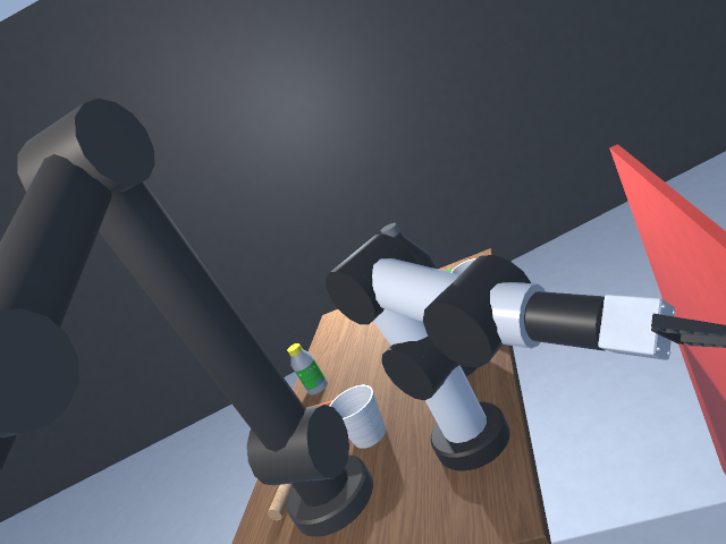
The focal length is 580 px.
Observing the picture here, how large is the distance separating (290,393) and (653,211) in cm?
84.2

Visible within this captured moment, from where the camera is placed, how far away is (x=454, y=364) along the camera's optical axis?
828 millimetres

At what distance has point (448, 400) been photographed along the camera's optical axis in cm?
84.2

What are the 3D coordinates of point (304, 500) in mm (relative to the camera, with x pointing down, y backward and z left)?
(355, -906, 91)

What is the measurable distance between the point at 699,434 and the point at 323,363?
4.341 feet

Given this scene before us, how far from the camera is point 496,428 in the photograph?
860mm

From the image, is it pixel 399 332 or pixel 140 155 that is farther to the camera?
pixel 399 332

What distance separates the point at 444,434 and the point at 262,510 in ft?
1.187

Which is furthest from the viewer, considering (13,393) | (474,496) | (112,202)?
(474,496)

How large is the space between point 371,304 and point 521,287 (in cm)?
22.1

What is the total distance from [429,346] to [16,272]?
0.503m

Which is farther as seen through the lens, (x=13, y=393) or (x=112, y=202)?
(x=112, y=202)

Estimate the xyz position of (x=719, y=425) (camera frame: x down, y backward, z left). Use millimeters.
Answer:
(390, -1479, -904)

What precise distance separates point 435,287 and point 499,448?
12.16 inches

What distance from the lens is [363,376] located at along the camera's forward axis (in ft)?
4.136

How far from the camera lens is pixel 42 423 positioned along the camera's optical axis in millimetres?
505

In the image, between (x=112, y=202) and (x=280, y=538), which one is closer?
(x=112, y=202)

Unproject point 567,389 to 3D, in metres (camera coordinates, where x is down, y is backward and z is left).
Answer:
(0.481, -2.392, -0.839)

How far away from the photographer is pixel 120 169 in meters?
0.683

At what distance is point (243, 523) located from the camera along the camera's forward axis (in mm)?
1010

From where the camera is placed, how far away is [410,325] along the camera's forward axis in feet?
2.668

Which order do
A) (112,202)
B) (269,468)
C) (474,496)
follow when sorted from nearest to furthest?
(112,202) → (474,496) → (269,468)

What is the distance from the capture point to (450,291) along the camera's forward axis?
655mm
